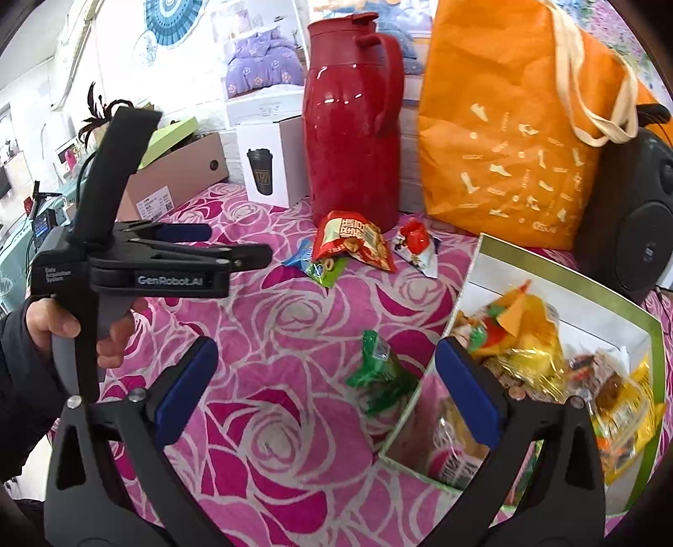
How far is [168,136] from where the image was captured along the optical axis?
403 mm

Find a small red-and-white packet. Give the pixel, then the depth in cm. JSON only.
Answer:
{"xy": [414, 244], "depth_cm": 26.9}

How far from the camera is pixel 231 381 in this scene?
207 millimetres

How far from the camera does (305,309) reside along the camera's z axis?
0.855ft

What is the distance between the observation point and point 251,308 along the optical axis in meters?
0.27

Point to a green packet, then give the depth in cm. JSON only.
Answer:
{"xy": [378, 374], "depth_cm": 17.6}

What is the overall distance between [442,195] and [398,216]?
0.335ft

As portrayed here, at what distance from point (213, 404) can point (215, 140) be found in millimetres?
548

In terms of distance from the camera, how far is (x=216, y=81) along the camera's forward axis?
40.9 cm

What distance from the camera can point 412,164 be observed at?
0.38m

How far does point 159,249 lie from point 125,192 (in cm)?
40.3

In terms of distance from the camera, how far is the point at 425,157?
257mm

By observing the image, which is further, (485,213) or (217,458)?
(485,213)

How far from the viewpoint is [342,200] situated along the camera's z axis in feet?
1.09

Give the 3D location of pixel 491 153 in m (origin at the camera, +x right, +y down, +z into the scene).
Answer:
(0.185, -0.123, 0.224)

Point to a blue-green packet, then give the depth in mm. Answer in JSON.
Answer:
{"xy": [321, 267], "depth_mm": 282}

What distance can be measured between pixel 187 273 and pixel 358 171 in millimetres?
250

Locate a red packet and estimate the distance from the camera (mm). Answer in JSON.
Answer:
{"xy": [353, 242], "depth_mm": 278}

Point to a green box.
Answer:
[649,336]

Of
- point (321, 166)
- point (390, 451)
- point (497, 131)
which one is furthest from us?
point (321, 166)

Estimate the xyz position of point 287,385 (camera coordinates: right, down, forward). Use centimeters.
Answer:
(-3.2, 10.3, 20.2)

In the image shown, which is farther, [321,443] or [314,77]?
[314,77]
